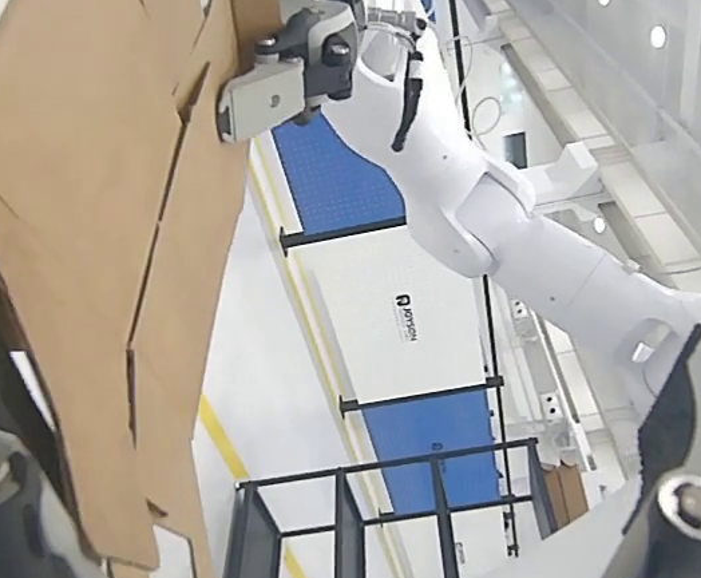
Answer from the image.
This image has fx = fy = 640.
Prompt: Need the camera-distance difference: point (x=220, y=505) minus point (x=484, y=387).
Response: Estimated -1.95 metres.

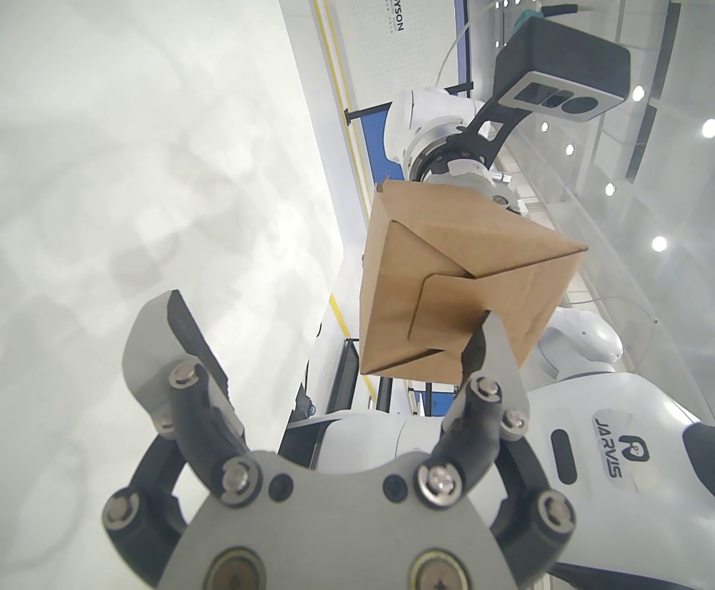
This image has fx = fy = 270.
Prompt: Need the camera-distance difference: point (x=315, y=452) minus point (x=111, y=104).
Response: Estimated 0.43 metres.

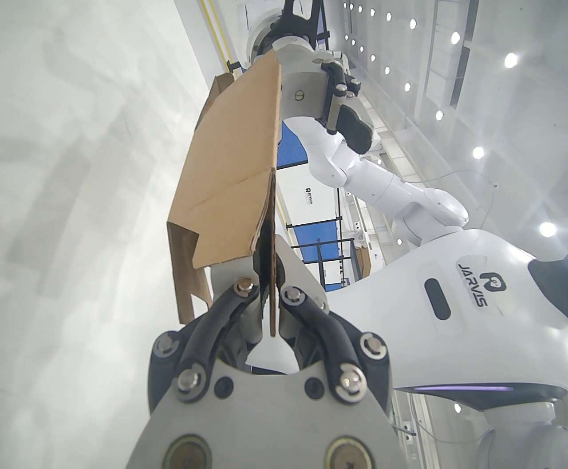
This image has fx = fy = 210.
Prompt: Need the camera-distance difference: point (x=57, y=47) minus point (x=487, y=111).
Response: Estimated -3.07 metres.

